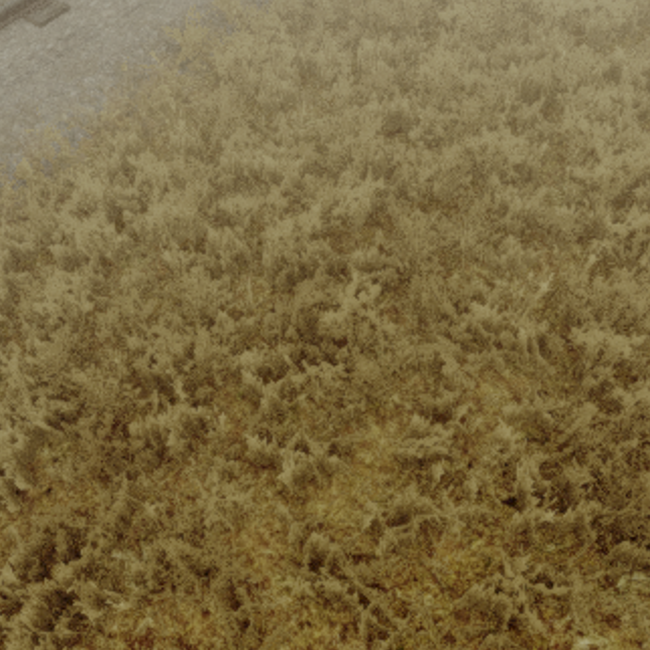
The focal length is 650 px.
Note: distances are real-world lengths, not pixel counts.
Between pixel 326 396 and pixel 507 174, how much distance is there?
2.84 m

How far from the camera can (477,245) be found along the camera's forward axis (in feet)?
19.4

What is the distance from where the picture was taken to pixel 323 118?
7.45 metres

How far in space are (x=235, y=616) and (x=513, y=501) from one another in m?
2.10

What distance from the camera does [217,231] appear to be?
6.53m

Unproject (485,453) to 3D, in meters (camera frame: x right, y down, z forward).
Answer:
(1.12, 0.94, 4.93)

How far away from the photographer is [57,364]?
5.15 metres

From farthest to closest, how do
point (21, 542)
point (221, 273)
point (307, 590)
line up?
point (221, 273) > point (21, 542) > point (307, 590)

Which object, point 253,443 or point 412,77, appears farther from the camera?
point 412,77

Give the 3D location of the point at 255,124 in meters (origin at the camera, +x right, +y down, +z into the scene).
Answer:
(-0.85, -2.31, 7.49)

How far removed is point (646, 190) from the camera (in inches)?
240

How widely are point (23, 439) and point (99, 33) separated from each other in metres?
5.54

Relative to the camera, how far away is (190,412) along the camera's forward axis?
4943mm

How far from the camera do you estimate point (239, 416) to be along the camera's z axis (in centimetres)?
527

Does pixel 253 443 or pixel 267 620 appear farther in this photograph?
pixel 253 443

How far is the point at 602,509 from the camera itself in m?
4.63

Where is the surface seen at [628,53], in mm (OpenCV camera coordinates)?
(3146, -2884, 7650)

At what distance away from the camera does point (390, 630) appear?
411 centimetres

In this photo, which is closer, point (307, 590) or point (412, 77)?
point (307, 590)

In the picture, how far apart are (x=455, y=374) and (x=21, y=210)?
4897mm

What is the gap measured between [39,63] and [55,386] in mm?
4564

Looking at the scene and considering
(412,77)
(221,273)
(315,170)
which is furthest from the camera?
(412,77)

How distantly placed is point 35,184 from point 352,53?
3847 millimetres
